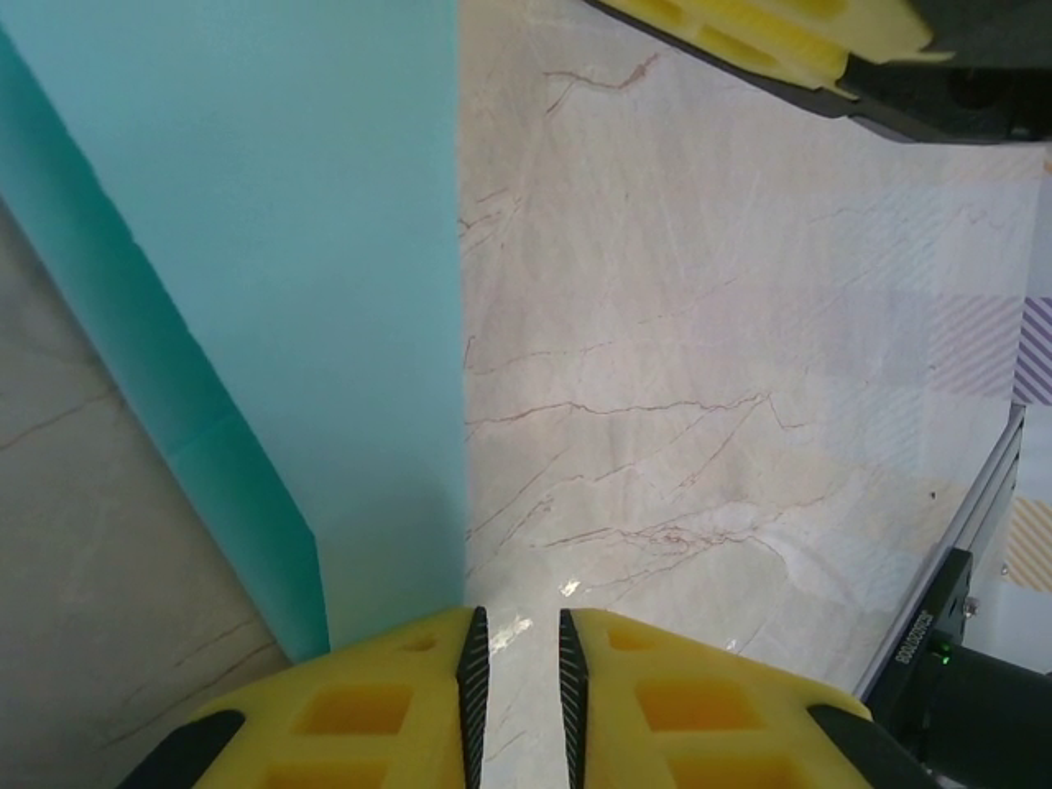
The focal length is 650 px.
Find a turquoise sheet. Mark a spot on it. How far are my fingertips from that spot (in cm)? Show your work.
Where the fingertips would meet: at (522, 640), depth ≈ 9.3 cm
Turquoise sheet: at (268, 140), depth ≈ 6.6 cm
Forward = object depth − fingertip depth = 6.6 − 9.3 = -2.7 cm
Right of the fingertips ≈ -2.6 cm
Down from the fingertips ≈ -6.1 cm
Distance = √(forward² + right² + down²) = √((-2.7)² + (-2.6)² + (-6.1)²) = 7.2 cm
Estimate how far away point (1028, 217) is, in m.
0.40
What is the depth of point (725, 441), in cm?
15.0
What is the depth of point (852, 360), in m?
0.20
